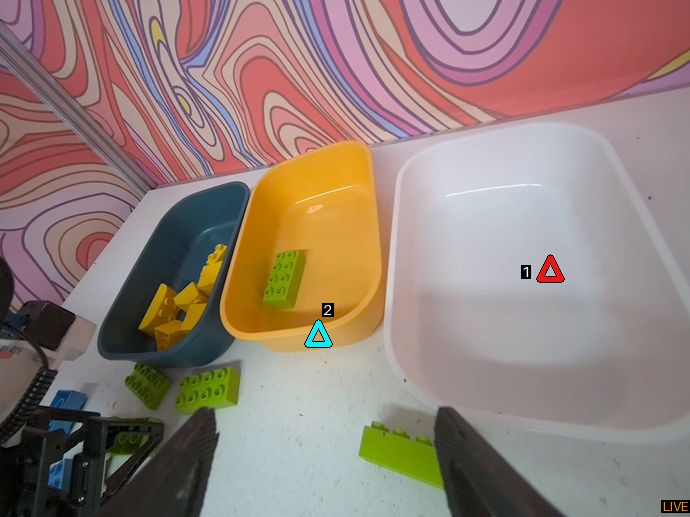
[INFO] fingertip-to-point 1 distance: 10.1 inches.
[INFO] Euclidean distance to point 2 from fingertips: 5.5 inches.
